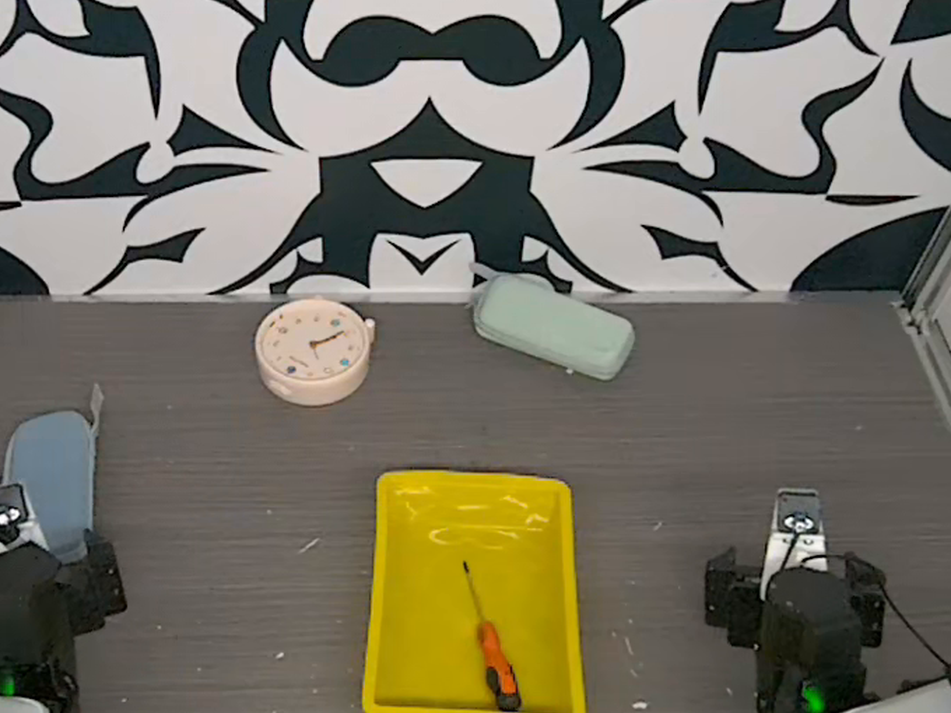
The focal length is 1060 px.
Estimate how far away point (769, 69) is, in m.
1.061
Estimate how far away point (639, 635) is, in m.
0.962
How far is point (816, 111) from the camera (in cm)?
110.1
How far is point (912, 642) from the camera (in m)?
0.827
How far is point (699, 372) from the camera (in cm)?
120.7
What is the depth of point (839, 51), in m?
1.041
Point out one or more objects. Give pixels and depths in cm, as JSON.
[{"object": "green pencil case", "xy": [590, 339], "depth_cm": 116.7}]
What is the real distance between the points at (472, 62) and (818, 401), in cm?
54.2
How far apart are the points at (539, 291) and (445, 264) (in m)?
0.114
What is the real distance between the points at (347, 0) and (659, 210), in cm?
42.3
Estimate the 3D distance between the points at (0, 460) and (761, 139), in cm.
85.9
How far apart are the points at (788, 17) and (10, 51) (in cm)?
75.5
